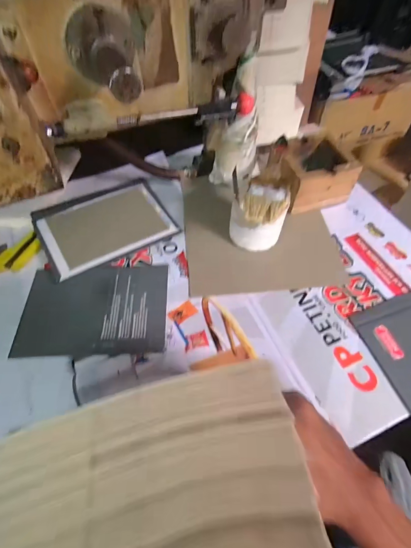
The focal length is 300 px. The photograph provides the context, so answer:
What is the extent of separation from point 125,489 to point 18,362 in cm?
36.6

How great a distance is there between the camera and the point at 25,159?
30.0cm

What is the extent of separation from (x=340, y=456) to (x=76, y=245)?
26.84 inches

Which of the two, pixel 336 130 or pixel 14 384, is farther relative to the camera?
pixel 336 130

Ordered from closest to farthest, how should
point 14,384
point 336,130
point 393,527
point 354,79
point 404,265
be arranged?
1. point 393,527
2. point 14,384
3. point 404,265
4. point 354,79
5. point 336,130

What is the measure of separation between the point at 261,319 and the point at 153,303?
0.539ft

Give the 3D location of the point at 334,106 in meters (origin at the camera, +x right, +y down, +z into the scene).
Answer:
(0.656, -0.854, 1.540)

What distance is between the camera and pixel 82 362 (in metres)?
0.412

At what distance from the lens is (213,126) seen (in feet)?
1.645

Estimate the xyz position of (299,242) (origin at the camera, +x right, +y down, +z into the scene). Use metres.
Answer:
(0.167, -0.056, 0.539)

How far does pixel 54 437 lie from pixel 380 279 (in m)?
0.493

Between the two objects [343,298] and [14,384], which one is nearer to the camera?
[14,384]

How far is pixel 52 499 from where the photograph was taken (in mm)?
126

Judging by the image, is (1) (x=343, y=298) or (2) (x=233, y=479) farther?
(1) (x=343, y=298)

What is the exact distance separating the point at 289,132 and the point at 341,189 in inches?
8.15

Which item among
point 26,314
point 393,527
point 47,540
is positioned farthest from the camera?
point 26,314

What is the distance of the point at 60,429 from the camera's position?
0.464 feet

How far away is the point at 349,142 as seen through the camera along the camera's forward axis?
1.692m

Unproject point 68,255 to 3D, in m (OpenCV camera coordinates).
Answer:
(-0.329, -0.043, 0.729)

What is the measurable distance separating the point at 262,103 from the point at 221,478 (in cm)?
63.7

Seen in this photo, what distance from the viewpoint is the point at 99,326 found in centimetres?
43.9

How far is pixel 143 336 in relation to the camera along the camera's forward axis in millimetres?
433

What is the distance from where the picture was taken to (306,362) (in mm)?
408
